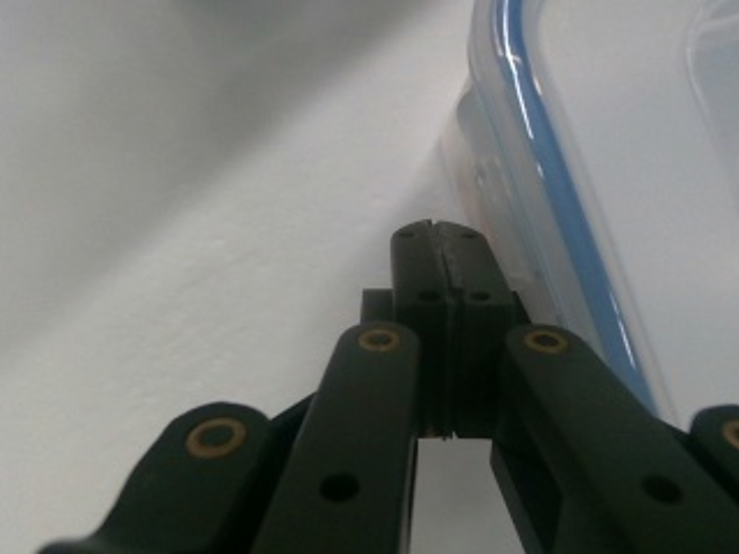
[request] If you measured straight from the spot at <613, 118> to the box @ <650, 208> with a ruler, what would you get? (in centimetres) No need to be exact. Digits only.
[reply] 3
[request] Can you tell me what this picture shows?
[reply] A black robotic gripper with its fingers closed is reaching over a white surface, next to a see-through container on the right.
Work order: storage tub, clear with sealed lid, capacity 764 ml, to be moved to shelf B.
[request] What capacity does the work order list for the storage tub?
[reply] The work order lists a capacity of 764 ml.
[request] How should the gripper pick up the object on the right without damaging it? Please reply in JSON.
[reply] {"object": "clear plastic container", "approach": "open the fingers and move in slowly from the side", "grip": "hold the rim gently but firmly", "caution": "avoid squeezing hard, keep it level and don't pull on the lid alone"}
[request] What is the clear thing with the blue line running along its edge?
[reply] It looks like a clear plastic container with a lid that has a blue seal around its rim.
[request] Has the box @ <650, 208> got more than 30 centimeters of space between it and the camera? Return a boolean.
[reply] false
[request] how far away is the spot at <631, 26> from the camera in this shot
(in centimetres) No need to be exact. Digits only.
[reply] 14
